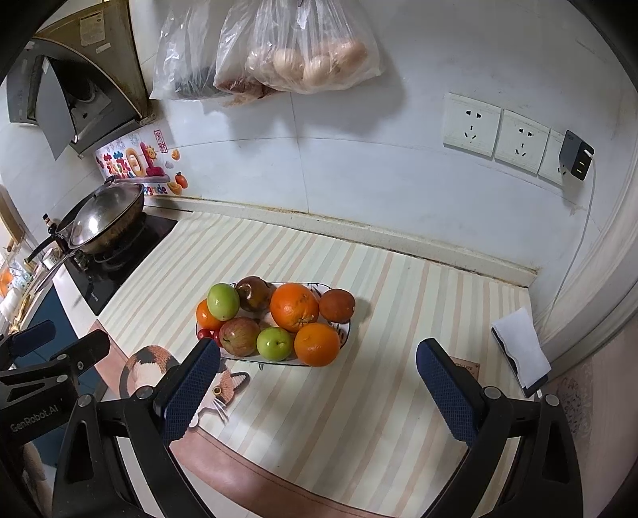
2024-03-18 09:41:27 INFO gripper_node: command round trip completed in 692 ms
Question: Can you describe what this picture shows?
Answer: A plate of mixed fruit sits on a striped kitchen counter between two black gripper jaws, with a stove and a lidded pan on the left and plastic bags hanging above.

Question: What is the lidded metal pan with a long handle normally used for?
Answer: Cooking food

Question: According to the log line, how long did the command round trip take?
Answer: The command round trip took 692 ms.

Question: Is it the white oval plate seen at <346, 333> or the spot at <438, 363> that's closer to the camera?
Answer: The spot at <438, 363>.

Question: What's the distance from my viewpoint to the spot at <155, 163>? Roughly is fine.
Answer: Approx. 0.64 meters.

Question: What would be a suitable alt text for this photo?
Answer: A robotic gripper faces a plate of assorted fruit on a striped kitchen counter.

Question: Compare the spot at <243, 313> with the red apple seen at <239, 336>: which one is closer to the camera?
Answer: The red apple seen at <239, 336>.

